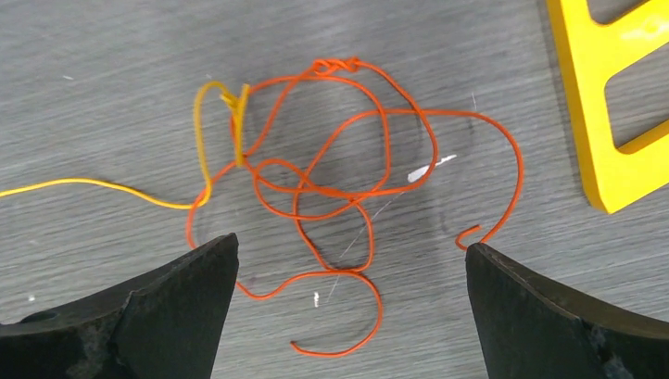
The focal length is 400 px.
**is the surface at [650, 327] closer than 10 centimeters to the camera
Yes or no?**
Yes

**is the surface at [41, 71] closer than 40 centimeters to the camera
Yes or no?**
Yes

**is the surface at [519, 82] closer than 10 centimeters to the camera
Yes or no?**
No

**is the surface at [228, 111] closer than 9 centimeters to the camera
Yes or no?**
No

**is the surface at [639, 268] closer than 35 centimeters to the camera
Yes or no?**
Yes

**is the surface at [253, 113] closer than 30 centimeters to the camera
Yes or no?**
Yes

